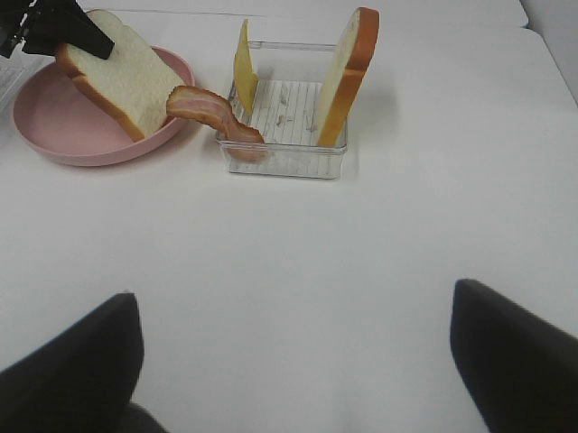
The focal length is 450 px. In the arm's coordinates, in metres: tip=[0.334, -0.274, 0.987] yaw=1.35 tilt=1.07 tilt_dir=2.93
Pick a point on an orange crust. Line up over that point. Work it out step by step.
Orange crust: at (65, 63)
Spot straight below the gripper: below the picture
Error right in the picture ≈ -0.210 m
Error up in the picture ≈ 0.329 m
Picture right, in the arm's axes = (cos(yaw), sin(yaw)) = (cos(1.35), sin(1.35)) = (0.219, 0.976)
Picture up, in the arm's axes = (-sin(yaw), cos(yaw)) = (-0.976, 0.219)
Move = error right × picture right + error up × picture up = -0.210 × (0.219, 0.976) + 0.329 × (-0.976, 0.219) = (-0.367, -0.133) m
Goal = tip + move = (0.334, -0.274) + (-0.367, -0.133) = (-0.033, -0.407) m
Distance to move = √((-0.367)² + (-0.133)²) = 0.390 m
Already lined up (within 0.02 m)? 0.390 ≥ 0.02, so no
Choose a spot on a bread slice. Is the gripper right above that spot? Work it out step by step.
Bread slice: at (131, 85)
Spot straight below the gripper: below the picture
Error right in the picture ≈ -0.166 m
Error up in the picture ≈ 0.359 m
Picture right, in the arm's axes = (cos(yaw), sin(yaw)) = (cos(1.35), sin(1.35)) = (0.219, 0.976)
Picture up, in the arm's axes = (-sin(yaw), cos(yaw)) = (-0.976, 0.219)
Move = error right × picture right + error up × picture up = -0.166 × (0.219, 0.976) + 0.359 × (-0.976, 0.219) = (-0.387, -0.083) m
Goal = tip + move = (0.334, -0.274) + (-0.387, -0.083) = (-0.053, -0.357) m
Distance to move = √((-0.387)² + (-0.083)²) = 0.396 m
Lined up (within 0.02 m)? 0.396 ≥ 0.02, so no
